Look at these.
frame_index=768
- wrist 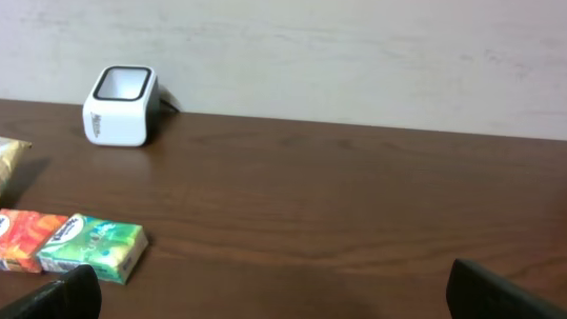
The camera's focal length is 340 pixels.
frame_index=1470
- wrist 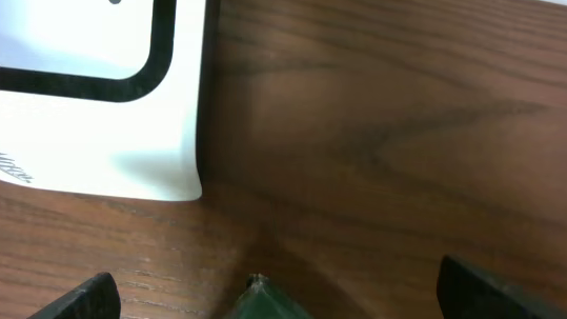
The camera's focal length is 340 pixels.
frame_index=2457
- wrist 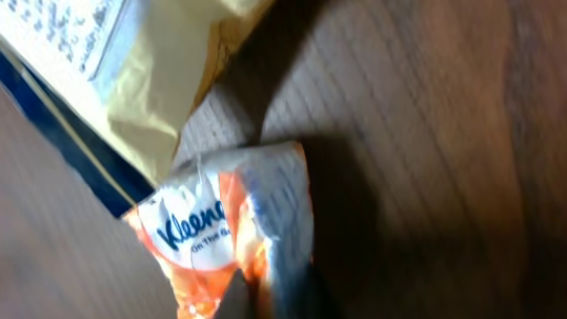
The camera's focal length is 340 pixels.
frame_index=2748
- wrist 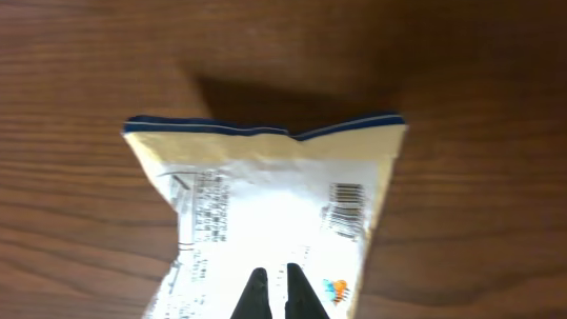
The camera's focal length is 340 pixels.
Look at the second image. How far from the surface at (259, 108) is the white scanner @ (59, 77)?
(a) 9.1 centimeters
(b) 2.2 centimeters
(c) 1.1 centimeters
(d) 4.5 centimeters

a

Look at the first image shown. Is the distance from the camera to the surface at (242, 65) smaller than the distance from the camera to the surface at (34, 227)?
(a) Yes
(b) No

b

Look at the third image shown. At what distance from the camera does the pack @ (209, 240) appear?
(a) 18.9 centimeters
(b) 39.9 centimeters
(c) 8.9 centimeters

c

